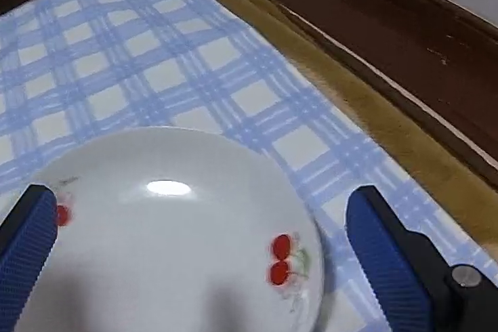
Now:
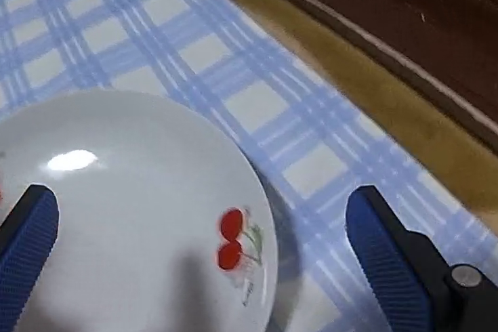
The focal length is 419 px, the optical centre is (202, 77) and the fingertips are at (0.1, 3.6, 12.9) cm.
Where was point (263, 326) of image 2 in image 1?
[308, 331]
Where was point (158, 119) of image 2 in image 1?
[221, 156]
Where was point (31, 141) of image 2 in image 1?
[102, 169]
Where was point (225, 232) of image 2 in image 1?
[277, 254]
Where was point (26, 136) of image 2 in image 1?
[98, 164]
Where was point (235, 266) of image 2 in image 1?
[284, 282]
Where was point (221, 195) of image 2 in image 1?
[274, 223]
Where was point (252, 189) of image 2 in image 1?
[301, 217]
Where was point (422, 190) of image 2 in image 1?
[437, 223]
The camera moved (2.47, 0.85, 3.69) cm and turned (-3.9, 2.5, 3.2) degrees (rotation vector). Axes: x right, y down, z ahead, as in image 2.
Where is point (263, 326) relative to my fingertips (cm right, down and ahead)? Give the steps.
Match in image 1: (308, 331)
Lens distortion: too large to triangulate
Depth by eye: about 12.9 cm
Right of the camera: about 2.2 cm
Down from the camera: about 8.9 cm
From the fingertips = (right, down, depth) - fingertips = (2.2, 8.9, 12.9) - (0.1, 3.6, 12.9) = (2.1, 5.3, 0.0) cm
Between the fingers? no
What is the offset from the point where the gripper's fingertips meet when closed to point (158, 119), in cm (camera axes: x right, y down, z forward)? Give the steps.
Match in image 1: (221, 156)
Lens distortion: small
Corrected for the turn = (221, 156) rotated by (3.9, -2.5, -3.2) degrees = (206, 126)
Parallax in x = 206 - 158 = 48 px
Pixels from centre = 206 - 202 = 4 px
Depth = (focal length * move right - pixels from centre * move ahead) / parallax = (419 * 2.47 - 4 * 3.69) / 48 = (1034.93 - 14.76) / 48 = 1020.17 / 48 = 21.3 cm
Right of the camera = (x - centre x) * depth / focal length = (158 - 202) * 21.3 / 419 = -2.2 cm
Down from the camera = (y - centre y) * depth / focal length = (119 - 77) * 21.3 / 419 = 2.1 cm
From the fingertips = (right, down, depth) - fingertips = (-2.2, 2.1, 21.3) - (0.1, 3.6, 12.9) = (-2.3, -1.5, 8.4) cm
Between the fingers? no
